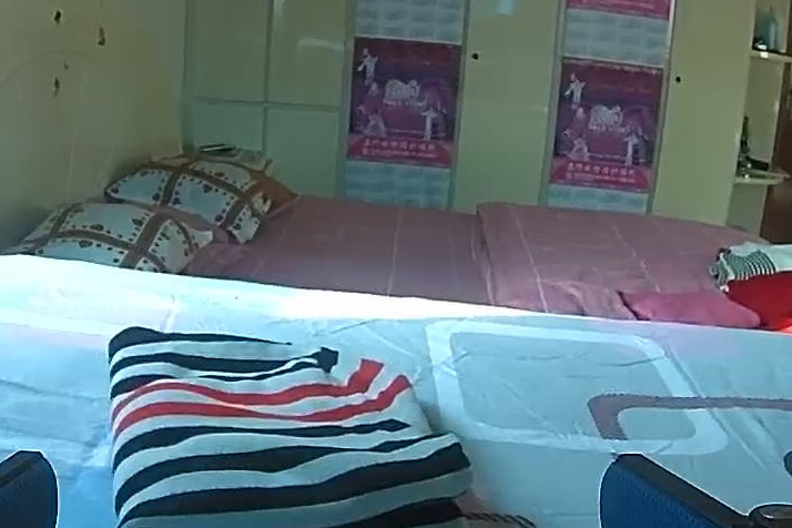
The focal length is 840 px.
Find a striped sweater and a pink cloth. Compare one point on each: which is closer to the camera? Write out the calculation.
Striped sweater: at (254, 453), depth ≈ 51.7 cm
Pink cloth: at (322, 242), depth ≈ 216.5 cm
Compare the depths: 51.7 < 216.5
Answer: striped sweater
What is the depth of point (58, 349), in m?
0.740
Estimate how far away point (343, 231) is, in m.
2.269
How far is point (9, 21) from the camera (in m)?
1.557
